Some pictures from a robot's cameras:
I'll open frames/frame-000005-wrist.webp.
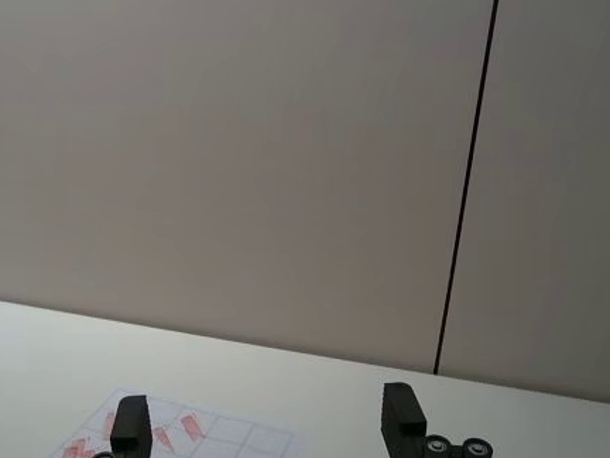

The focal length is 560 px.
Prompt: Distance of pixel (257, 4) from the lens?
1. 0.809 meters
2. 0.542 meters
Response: 2

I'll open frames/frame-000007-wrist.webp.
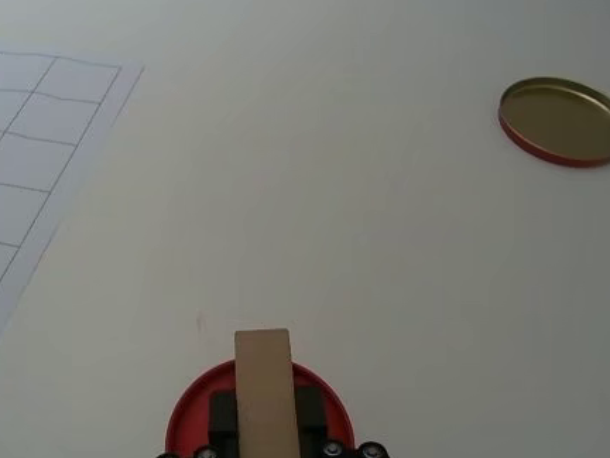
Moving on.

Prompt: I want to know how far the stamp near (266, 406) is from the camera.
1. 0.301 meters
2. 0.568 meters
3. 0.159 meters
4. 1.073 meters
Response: 3

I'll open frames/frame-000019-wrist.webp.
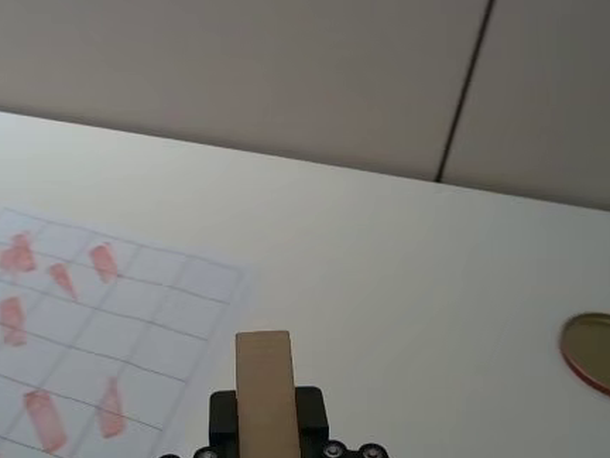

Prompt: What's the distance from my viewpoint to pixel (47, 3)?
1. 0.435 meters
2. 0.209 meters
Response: 1

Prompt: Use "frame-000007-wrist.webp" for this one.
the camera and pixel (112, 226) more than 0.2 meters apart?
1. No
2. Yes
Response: 2

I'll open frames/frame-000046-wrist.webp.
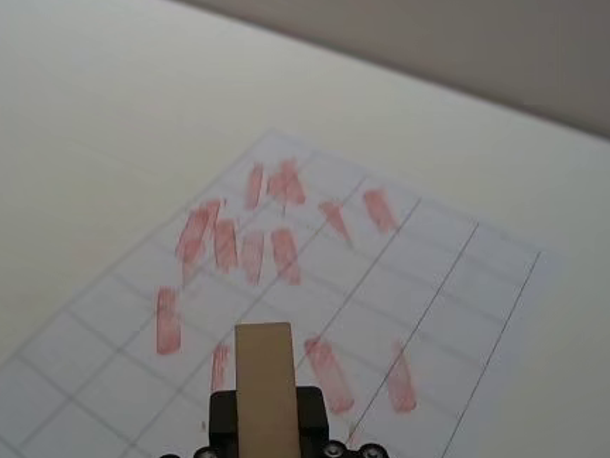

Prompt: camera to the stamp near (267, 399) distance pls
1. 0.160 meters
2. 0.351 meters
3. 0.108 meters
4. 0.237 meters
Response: 1

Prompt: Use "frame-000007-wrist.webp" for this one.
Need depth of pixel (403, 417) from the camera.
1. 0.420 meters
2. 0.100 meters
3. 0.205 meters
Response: 3

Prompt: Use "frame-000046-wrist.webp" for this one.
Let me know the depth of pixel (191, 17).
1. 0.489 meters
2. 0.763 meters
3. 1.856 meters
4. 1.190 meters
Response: 1

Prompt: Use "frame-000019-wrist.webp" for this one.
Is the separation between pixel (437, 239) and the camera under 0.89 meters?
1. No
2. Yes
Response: 2

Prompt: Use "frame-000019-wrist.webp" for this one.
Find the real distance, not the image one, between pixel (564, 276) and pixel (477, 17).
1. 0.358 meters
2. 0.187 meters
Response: 2

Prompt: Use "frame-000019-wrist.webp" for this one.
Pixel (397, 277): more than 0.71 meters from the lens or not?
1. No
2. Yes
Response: 1

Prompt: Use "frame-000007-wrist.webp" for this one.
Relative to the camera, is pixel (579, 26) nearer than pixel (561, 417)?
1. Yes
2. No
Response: 2

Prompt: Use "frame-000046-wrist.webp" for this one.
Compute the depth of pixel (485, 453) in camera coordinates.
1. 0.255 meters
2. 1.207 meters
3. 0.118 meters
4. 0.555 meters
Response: 1

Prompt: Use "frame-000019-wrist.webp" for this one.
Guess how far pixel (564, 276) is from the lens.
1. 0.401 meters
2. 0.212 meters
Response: 1

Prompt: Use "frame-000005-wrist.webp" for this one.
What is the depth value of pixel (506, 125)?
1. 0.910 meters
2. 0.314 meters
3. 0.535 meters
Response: 3

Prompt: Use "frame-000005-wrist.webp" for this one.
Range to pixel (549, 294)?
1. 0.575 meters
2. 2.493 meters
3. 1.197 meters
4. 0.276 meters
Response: 1

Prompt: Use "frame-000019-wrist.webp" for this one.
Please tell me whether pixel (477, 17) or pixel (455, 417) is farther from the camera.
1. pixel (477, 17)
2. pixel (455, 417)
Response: 1

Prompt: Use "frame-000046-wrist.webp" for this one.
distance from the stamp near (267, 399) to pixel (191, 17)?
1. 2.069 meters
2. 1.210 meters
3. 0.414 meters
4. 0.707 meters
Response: 3

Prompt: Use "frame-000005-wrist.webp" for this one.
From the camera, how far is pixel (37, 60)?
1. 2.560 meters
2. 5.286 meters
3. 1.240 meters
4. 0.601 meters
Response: 4

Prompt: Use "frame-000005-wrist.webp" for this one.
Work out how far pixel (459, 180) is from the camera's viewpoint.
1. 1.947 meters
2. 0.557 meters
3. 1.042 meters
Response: 2

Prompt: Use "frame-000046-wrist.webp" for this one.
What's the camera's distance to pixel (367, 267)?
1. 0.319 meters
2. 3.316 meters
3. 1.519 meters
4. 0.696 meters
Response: 1

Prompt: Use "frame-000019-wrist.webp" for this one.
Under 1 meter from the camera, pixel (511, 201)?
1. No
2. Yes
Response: 2

